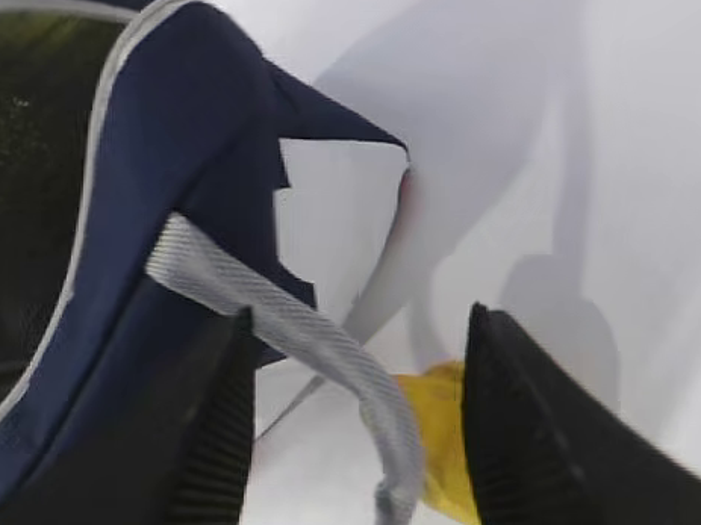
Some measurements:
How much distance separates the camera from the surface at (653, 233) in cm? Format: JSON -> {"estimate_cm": 32.1}
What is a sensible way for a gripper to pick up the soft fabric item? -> Pinch it firmly by its strap and lift slowly, since the fabric can fold and shift.
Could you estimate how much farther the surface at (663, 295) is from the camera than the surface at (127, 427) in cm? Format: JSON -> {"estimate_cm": 22.6}
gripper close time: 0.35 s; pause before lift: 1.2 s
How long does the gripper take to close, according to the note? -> 0.35 s
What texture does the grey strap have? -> A ribbed, woven texture
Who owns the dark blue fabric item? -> The photo can't tell me who owns it.
